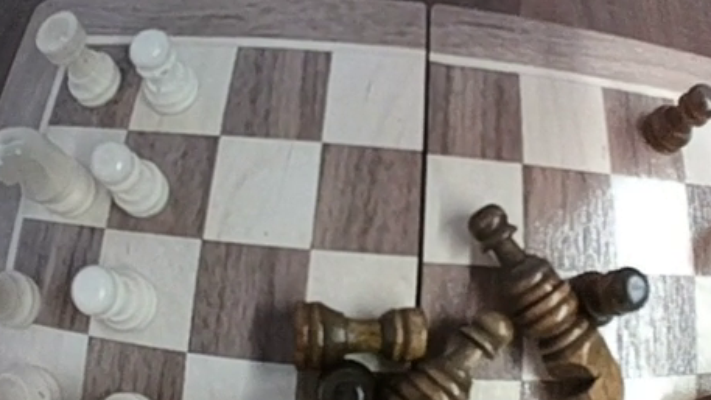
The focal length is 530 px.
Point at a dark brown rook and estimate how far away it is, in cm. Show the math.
Location: (327, 333)
Edge pixels: (296, 336), (427, 336)
Size in the image = 427 − 296 = 131 px
Real size ≈ 3.0 cm
Depth = focal length × real size ÷ size in the image = 530 × 3.0 ÷ 131 = 12.1 cm
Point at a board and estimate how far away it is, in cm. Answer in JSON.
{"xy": [344, 136], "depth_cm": 14.8}
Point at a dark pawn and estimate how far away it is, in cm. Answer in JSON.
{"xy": [607, 294], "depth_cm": 11.5}
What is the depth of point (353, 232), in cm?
13.9
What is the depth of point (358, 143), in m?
0.147
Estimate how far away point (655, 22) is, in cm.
20.1
